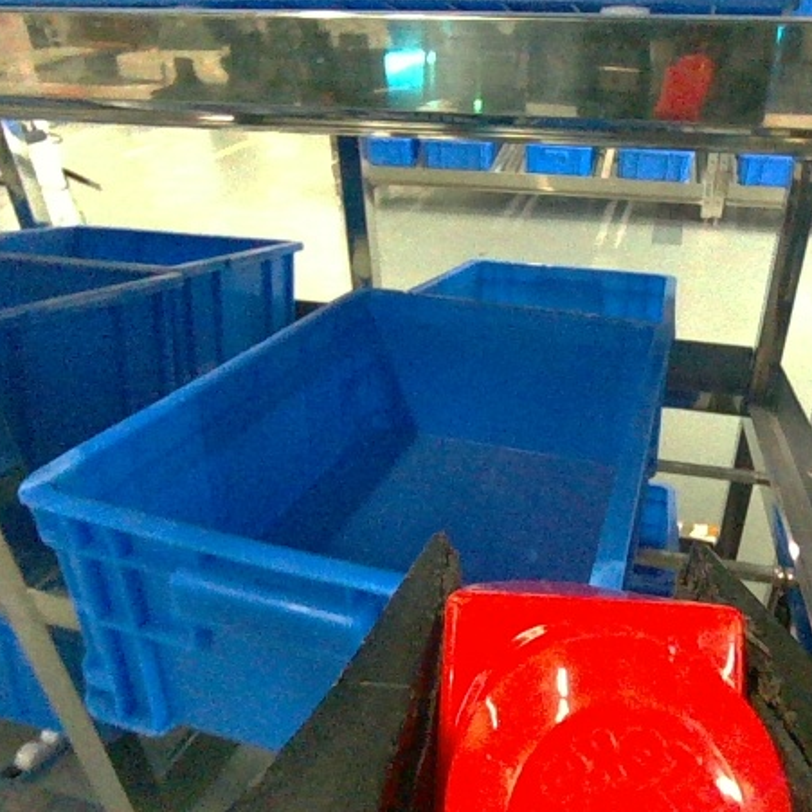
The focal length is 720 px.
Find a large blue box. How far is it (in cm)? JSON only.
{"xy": [364, 470], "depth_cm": 72.5}
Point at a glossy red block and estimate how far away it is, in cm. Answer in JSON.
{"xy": [589, 704], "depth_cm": 6.4}
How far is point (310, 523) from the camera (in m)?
0.643
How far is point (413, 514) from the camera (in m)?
0.666
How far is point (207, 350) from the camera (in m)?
1.032
